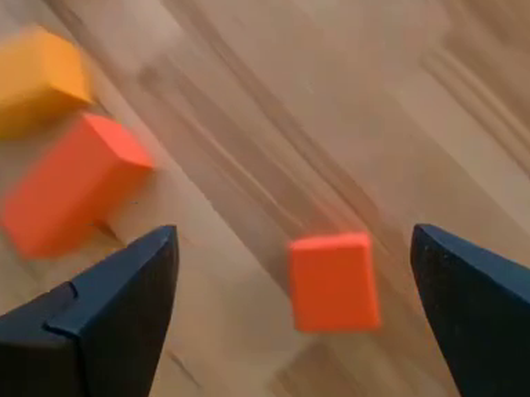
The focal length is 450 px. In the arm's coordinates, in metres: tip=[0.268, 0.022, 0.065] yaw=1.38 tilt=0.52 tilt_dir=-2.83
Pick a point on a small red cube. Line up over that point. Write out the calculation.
Small red cube: at (333, 281)
Spot straight below the gripper: (334, 228)
Gap right in the picture ≈ 0.001 m
Gap up in the picture ≈ -0.019 m
Picture right, in the arm's axes = (cos(yaw), sin(yaw)) = (cos(1.38), sin(1.38)) = (0.190, 0.982)
Picture up, in the arm's axes = (-sin(yaw), cos(yaw)) = (-0.982, 0.190)
Move = gap right × picture right + gap up × picture up = 0.001 × (0.190, 0.982) + (-0.019) × (-0.982, 0.190) = (0.019, -0.003) m
Target = tip + move = (0.268, 0.022) + (0.019, -0.003) = (0.287, 0.019) m
Distance to move = √(0.019² + (-0.003)²) = 0.019 m
Lined up to begin with (within 0.02 m)? 0.019 < 0.02, so yes
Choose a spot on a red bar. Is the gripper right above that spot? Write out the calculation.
Red bar: at (72, 184)
Spot straight below the gripper: (334, 228)
Gap right in the picture ≈ -0.100 m
Gap up in the picture ≈ 0.017 m
Picture right, in the arm's axes = (cos(yaw), sin(yaw)) = (cos(1.38), sin(1.38)) = (0.190, 0.982)
Picture up, in the arm's axes = (-sin(yaw), cos(yaw)) = (-0.982, 0.190)
Move = gap right × picture right + gap up × picture up = -0.100 × (0.190, 0.982) + 0.017 × (-0.982, 0.190) = (-0.036, -0.095) m
Target = tip + move = (0.268, 0.022) + (-0.036, -0.095) = (0.232, -0.073) m
Distance to move = √((-0.036)² + (-0.095)²) = 0.102 m
Lined up (within 0.02 m)? 0.102 ≥ 0.02, so no
